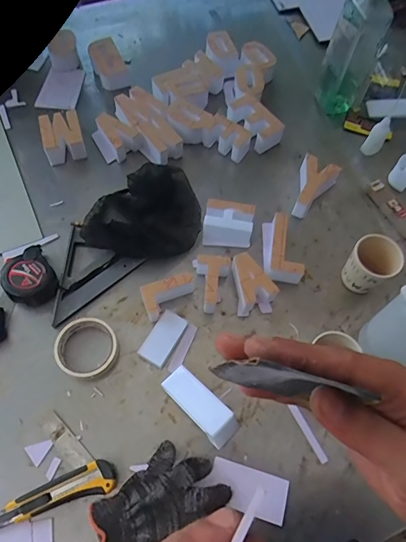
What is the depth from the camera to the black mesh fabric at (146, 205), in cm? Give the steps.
Edges: (76, 225), (201, 224)
Physical span across the view ≈ 22.3 cm
Apparent span = √((201 − 76)² + (225 − 224)²) = 125 px
Focal length ≈ 400 px
Distance from the camera = focal length × physical span ÷ apparent span = 400 × 22.3 ÷ 125 = 71.4 cm
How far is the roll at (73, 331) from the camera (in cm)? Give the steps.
Edges: (53, 348), (119, 348)
Physical span across the view ≈ 9.9 cm
Apparent span = 119 − 53 = 66 px
Distance from the camera = focal length × physical span ÷ apparent span = 400 × 9.9 ÷ 66 = 60.0 cm
